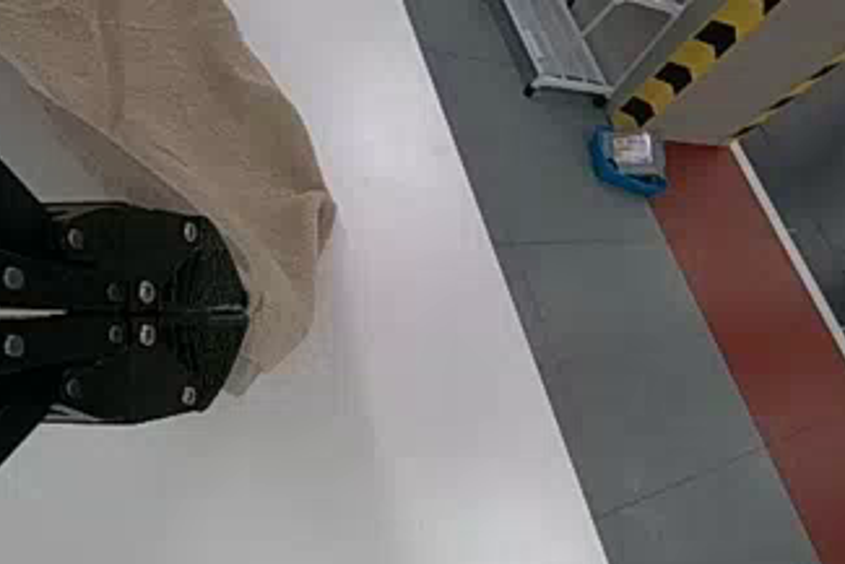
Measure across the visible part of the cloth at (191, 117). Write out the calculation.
Real span: about 15.8 cm
Edge pixels: (105, 185), (259, 65)
Apparent span = sqrt((259 - 105)^2 + (185 - 65)^2) = 195 px
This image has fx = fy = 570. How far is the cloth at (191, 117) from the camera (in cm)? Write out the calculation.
Distance from the camera = focal length * real span / apparent span = 570 * 15.8 / 195 = 46.2 cm
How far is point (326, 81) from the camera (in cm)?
56.7
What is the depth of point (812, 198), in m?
2.983
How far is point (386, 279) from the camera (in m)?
0.497
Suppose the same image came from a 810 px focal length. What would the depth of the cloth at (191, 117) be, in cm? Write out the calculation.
Distance from the camera = focal length * real span / apparent span = 810 * 15.8 / 195 = 65.6 cm
